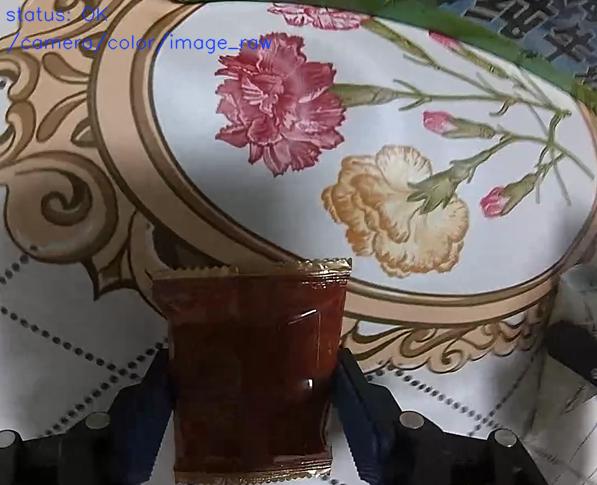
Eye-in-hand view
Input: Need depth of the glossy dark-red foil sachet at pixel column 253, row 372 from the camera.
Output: Roughly 3.9 inches from the viewpoint.
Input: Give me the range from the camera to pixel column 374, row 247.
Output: 4.6 inches.
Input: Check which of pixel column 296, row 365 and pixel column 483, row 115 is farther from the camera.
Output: That would be pixel column 483, row 115.
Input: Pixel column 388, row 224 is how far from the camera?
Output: Roughly 4.6 inches from the viewpoint.
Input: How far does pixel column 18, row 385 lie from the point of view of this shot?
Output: Its depth is about 3.7 inches.
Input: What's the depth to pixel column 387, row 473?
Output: The camera is 2.5 inches from pixel column 387, row 473.
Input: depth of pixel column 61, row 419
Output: About 3.9 inches.
